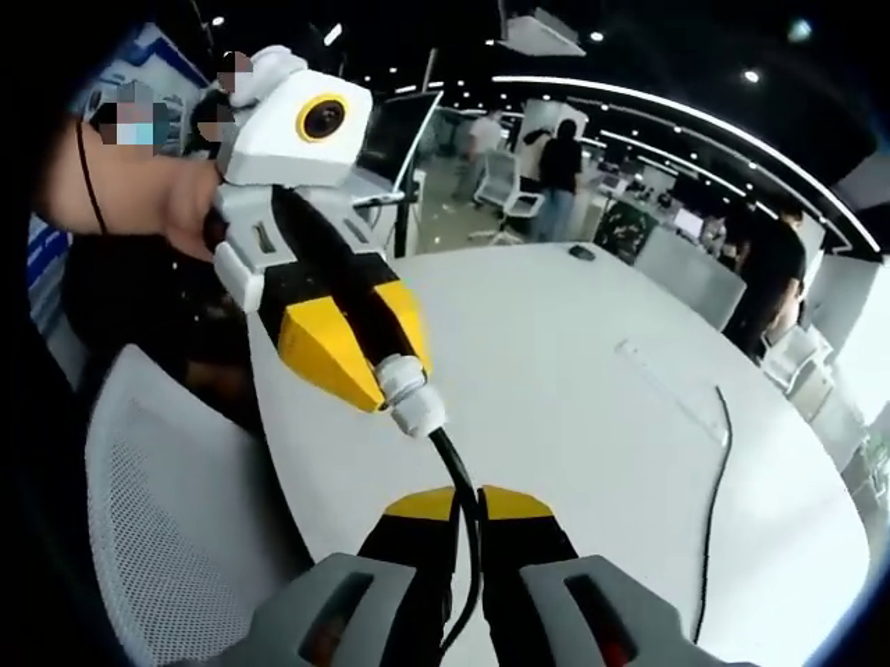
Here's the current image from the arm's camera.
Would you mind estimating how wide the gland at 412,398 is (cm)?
roughly 1.7 centimetres
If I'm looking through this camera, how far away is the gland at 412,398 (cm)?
The depth is 10.3 centimetres.
